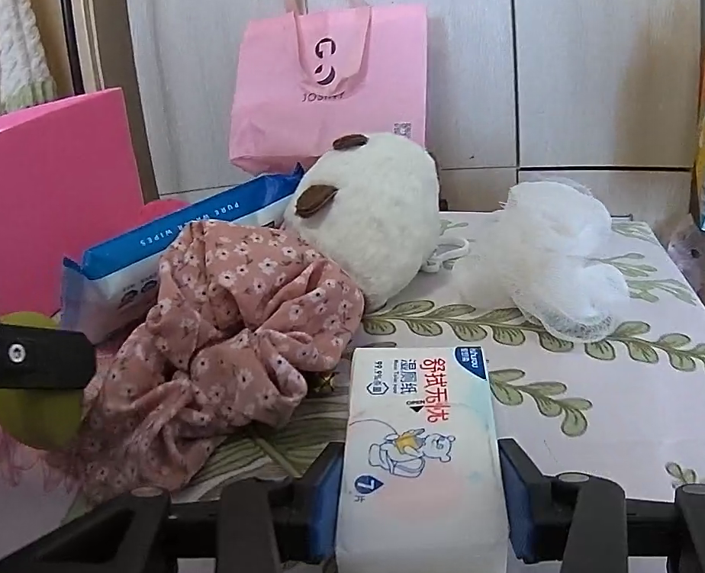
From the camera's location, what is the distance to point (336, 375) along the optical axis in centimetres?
21.2

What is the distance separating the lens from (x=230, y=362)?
0.175 meters

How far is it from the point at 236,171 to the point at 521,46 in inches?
22.10

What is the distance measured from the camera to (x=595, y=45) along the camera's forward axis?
0.850 m

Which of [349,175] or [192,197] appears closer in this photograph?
[349,175]

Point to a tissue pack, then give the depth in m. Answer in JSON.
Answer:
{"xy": [422, 466], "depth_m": 0.123}

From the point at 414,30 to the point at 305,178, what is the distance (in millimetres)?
651

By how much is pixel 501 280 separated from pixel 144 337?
145 mm

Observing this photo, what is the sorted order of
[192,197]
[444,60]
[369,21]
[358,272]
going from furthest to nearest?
[192,197] > [444,60] > [369,21] > [358,272]

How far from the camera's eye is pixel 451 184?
100.4cm

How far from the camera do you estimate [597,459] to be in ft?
0.516

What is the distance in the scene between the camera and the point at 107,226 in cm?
34.9

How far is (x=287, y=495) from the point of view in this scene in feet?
0.322

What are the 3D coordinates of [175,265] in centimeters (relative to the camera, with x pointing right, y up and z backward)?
(-6.2, 0.8, -19.2)

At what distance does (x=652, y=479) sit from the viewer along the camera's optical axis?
0.478ft

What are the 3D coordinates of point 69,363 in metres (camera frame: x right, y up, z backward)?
(-0.082, -0.020, -0.149)

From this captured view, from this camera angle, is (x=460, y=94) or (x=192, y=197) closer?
(x=460, y=94)

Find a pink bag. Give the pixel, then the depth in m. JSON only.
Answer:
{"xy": [330, 92], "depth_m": 0.840}

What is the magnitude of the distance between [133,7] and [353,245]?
0.960 meters
